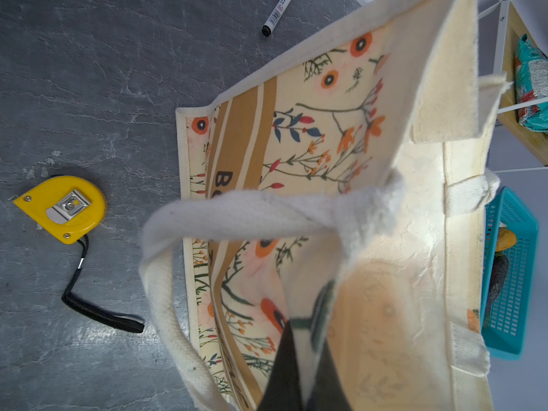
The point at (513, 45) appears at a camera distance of 36 centimetres.
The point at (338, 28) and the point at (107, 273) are 32 centimetres apart.
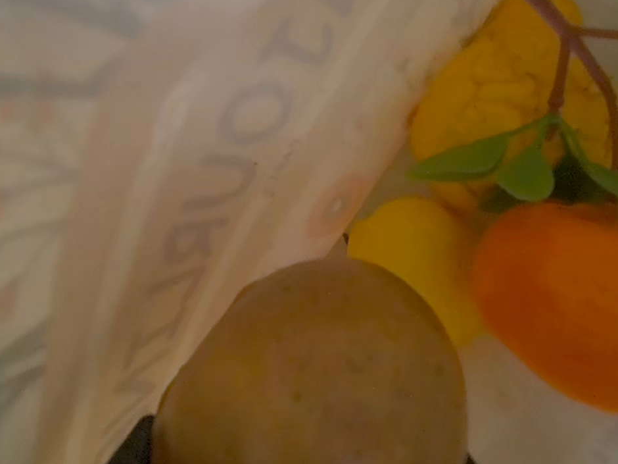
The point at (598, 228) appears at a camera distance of 12 centimetres.
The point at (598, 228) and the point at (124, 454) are 12 centimetres apart.
